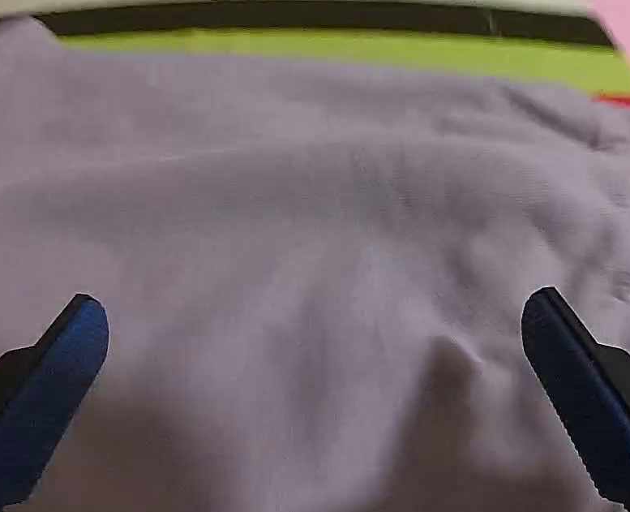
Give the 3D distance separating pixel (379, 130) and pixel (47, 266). I'd say 13.7 cm.
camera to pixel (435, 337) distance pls Estimated at 14.6 cm.
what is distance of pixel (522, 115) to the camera Approximately 19.0 cm.
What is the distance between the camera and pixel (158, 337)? Its depth is about 15.4 cm.
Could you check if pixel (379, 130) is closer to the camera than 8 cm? no
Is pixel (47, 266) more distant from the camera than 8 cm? yes
